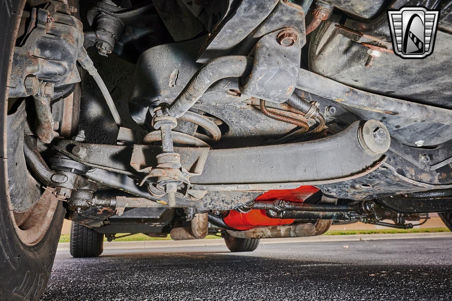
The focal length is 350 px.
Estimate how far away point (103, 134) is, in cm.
65.5
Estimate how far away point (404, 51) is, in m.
0.38
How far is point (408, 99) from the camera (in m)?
0.47
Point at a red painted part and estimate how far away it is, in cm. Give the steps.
Position in the image: (261, 214)
Edges: (229, 226), (316, 187)
Span in pixels = sqrt((316 - 229)^2 + (226 - 187)^2) = 95 px
Actual span ≈ 26.0 cm
Distance = focal length * actual span / span in pixels = 350 * 26.0 / 95 = 95.8 cm
